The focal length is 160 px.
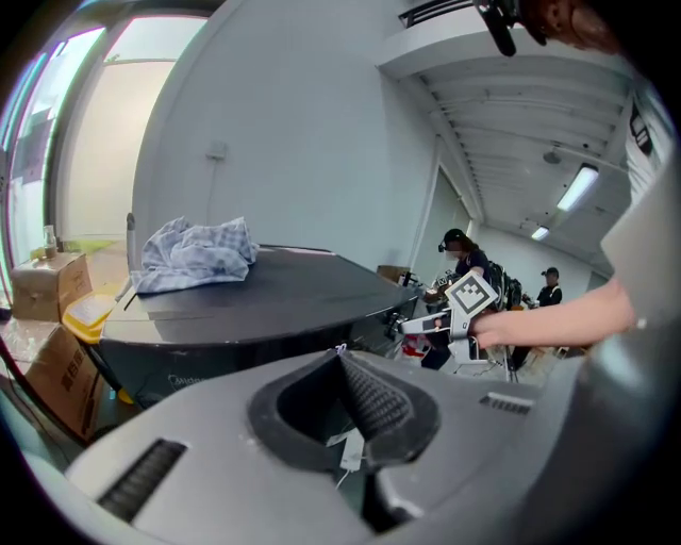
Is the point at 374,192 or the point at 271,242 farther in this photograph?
the point at 374,192

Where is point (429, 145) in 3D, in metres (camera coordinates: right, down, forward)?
(0.987, -1.391, 1.337)

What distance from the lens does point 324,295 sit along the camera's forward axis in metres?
0.294

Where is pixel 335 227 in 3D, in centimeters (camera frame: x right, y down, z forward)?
(-2.0, -30.5, 105.1)

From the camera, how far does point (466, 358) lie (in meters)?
0.216

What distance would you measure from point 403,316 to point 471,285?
16.3 cm

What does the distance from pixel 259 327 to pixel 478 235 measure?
499.6cm

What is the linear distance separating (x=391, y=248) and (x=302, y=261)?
1205 millimetres

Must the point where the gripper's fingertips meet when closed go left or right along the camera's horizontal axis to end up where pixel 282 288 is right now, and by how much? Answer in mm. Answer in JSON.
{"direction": "left", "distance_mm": 110}

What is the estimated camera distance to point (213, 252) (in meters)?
0.225

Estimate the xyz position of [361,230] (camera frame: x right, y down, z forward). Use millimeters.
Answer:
(171, -322, 1192)

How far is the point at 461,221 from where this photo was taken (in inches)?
118.70

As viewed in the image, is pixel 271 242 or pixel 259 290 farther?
pixel 271 242

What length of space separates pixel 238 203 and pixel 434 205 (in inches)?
94.28

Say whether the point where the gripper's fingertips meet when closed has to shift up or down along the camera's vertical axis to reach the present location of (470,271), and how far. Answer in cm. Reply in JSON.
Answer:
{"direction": "up", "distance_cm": 5.5}

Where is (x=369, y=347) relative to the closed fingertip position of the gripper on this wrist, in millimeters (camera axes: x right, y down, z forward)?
(53, 94, 185)

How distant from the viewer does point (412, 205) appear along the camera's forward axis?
1475 mm

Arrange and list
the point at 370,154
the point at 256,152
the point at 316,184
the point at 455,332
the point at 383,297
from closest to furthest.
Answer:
the point at 455,332, the point at 383,297, the point at 256,152, the point at 316,184, the point at 370,154

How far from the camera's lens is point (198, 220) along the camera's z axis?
577 millimetres

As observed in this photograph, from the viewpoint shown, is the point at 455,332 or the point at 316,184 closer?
the point at 455,332

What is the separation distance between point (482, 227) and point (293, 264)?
16.309 ft

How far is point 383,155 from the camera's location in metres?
1.048

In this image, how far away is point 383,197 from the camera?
1201mm

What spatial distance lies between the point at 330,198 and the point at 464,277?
35.19 inches

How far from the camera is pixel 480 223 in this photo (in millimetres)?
3325

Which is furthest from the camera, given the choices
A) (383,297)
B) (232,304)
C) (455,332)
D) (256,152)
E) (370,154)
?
(370,154)

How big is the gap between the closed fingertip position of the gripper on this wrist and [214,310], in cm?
18.1
